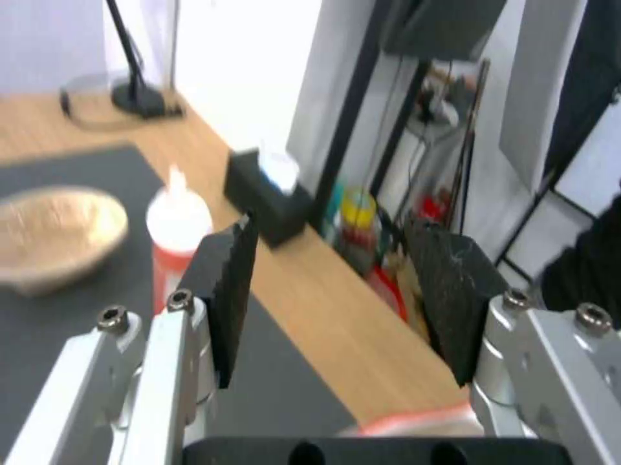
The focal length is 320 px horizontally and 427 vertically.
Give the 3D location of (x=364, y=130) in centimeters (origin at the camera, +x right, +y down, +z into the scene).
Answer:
(19.8, -27.6, 114.1)

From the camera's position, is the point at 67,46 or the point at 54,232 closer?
the point at 54,232

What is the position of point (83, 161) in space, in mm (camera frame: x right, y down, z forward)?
(-534, -125, 733)

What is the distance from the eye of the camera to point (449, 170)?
281.9 centimetres

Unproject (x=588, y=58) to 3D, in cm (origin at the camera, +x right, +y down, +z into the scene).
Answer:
(109.8, -51.3, 122.2)

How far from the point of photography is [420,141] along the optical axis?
5.587 feet

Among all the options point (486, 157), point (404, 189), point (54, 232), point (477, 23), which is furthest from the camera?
point (486, 157)

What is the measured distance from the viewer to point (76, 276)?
51.4cm

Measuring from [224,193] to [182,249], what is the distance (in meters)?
0.426

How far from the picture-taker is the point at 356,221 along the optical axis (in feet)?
3.447

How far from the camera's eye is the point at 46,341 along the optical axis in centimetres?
47.9

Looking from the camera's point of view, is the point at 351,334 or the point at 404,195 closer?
the point at 351,334

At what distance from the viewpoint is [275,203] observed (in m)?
0.746

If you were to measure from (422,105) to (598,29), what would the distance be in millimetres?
788

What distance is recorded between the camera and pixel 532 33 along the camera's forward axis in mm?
1360

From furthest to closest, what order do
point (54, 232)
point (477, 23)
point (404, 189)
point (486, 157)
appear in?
point (486, 157) > point (404, 189) > point (477, 23) > point (54, 232)

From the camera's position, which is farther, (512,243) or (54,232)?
(512,243)

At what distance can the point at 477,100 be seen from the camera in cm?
225.7

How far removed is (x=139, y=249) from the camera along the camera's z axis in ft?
2.087

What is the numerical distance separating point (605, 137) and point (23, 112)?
2923 mm

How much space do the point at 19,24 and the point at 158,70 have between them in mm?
447

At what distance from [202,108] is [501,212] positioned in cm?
252.0

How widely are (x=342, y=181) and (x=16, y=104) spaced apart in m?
0.934
